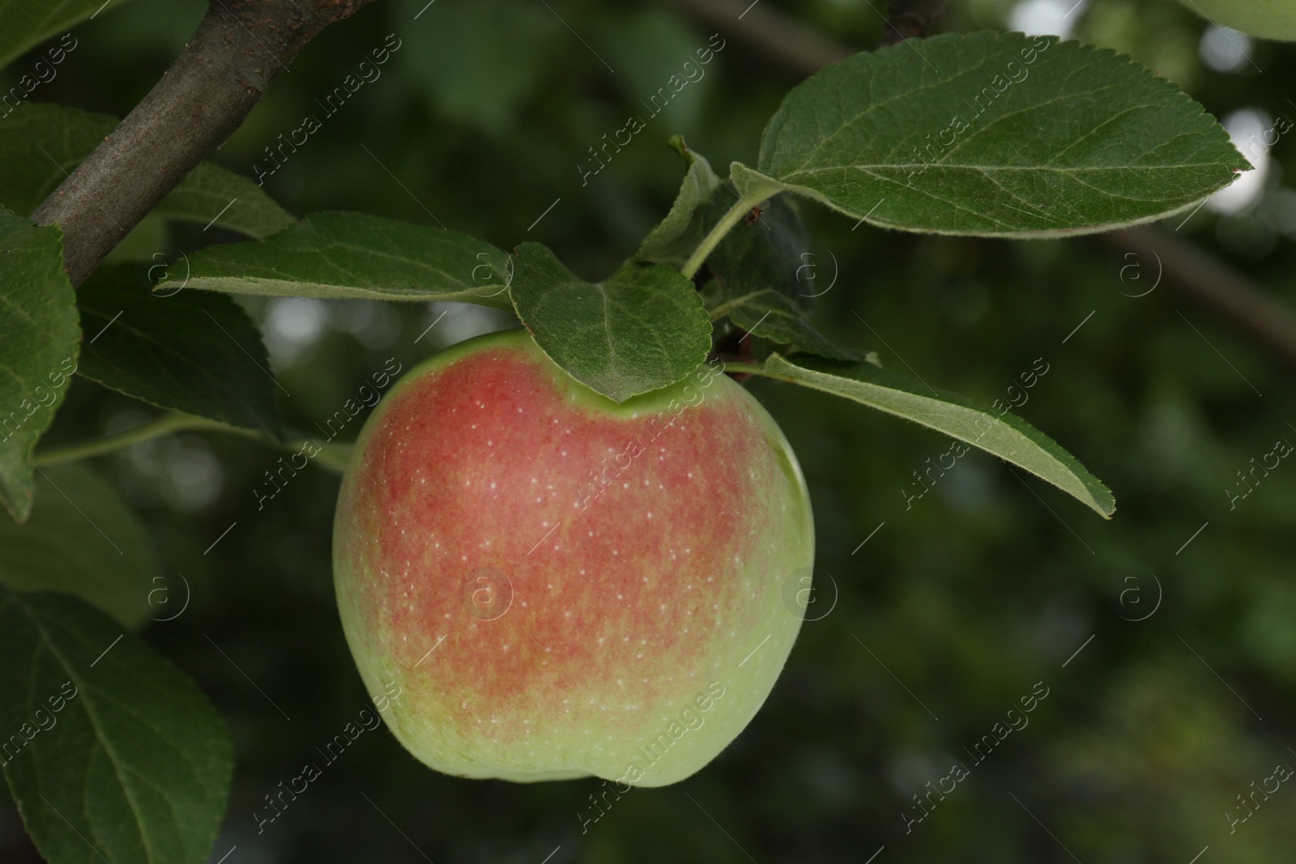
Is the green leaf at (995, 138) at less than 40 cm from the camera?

yes

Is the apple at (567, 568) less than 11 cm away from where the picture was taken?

no

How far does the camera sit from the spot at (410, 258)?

23.9 cm

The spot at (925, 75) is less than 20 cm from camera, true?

no

